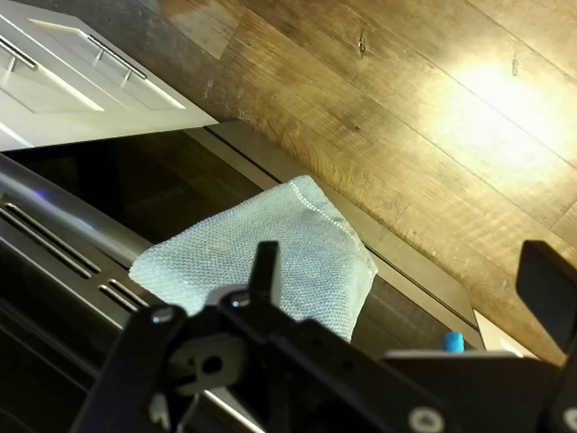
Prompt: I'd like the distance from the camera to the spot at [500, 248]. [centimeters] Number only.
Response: 115.0

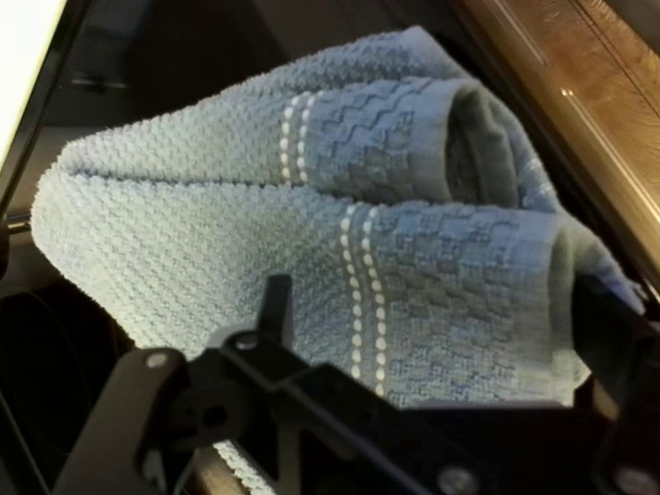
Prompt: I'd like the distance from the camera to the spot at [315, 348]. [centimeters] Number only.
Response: 18.2

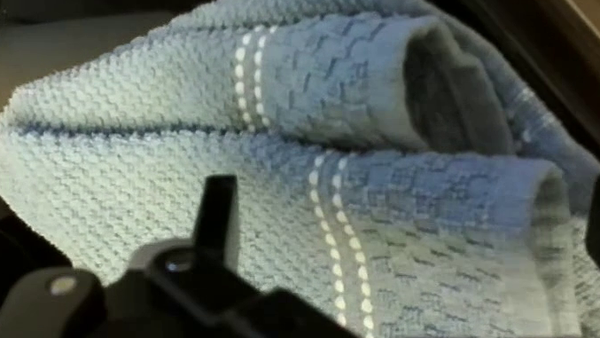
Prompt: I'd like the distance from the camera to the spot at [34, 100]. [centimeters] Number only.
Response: 26.5

